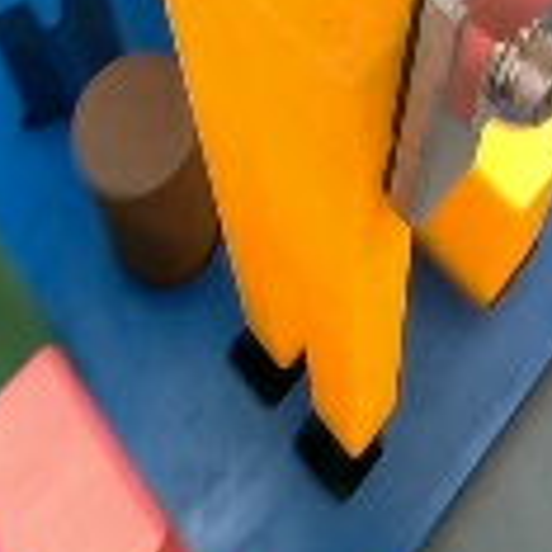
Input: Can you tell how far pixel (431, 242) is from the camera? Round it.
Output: Its depth is about 10 inches.
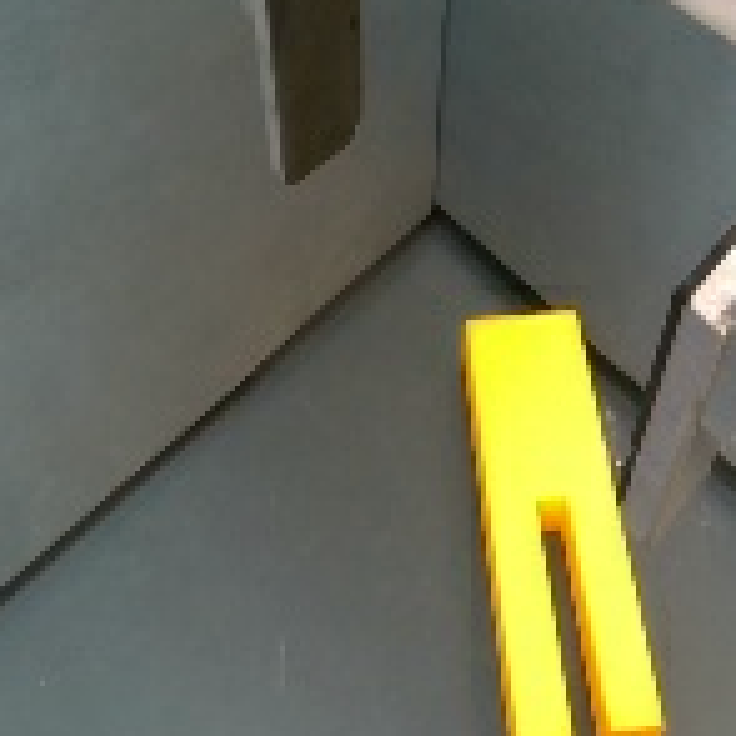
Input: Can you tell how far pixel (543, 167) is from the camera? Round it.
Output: Its depth is about 15 inches.
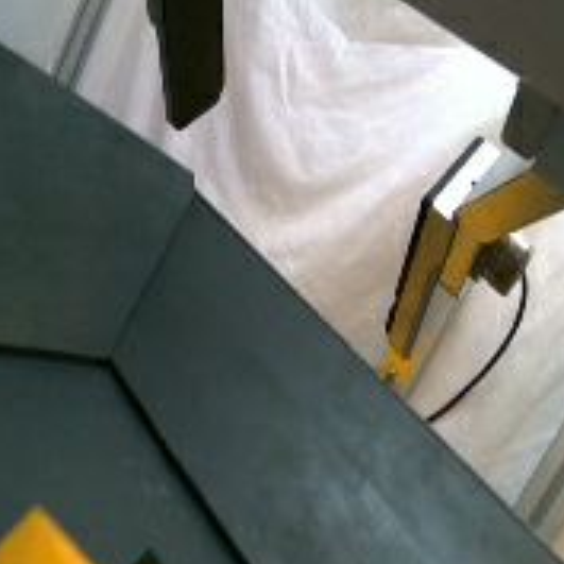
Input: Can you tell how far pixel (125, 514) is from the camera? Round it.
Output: Its depth is about 15 inches.
